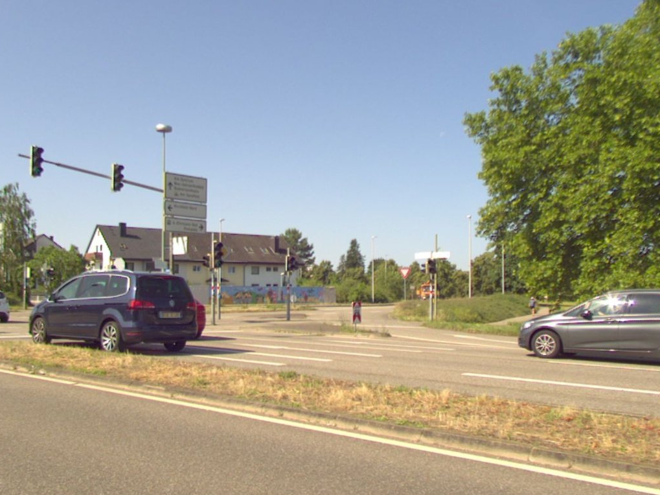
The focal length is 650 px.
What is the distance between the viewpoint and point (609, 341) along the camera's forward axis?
560 inches

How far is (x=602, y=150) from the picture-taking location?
2870cm

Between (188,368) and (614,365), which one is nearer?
(188,368)

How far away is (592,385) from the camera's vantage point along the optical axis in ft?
32.4

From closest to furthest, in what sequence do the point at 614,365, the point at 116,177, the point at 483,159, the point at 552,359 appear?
the point at 614,365
the point at 552,359
the point at 116,177
the point at 483,159

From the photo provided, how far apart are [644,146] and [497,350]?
13791 mm

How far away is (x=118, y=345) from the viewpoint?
41.4 feet

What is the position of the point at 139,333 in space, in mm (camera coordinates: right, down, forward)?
(-3771, 1647, 12475)

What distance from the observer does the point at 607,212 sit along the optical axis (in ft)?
94.9

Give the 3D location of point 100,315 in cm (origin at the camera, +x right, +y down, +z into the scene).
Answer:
(-473, 138, 1299)

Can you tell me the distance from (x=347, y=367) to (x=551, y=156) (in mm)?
22076

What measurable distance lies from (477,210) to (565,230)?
8.07m

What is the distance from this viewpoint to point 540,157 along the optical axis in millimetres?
32790

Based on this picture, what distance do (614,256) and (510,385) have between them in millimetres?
25343

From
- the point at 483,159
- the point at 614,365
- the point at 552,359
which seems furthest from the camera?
the point at 483,159

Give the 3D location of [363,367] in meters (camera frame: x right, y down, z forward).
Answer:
(0.58, 2.13, 11.75)

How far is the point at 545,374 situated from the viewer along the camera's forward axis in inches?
445

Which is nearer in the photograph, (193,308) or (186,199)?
(193,308)

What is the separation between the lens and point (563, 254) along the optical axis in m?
31.2

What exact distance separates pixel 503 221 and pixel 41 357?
93.5 feet

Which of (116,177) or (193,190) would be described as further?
(193,190)

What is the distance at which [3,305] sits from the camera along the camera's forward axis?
1003 inches

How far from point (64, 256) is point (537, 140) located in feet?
157
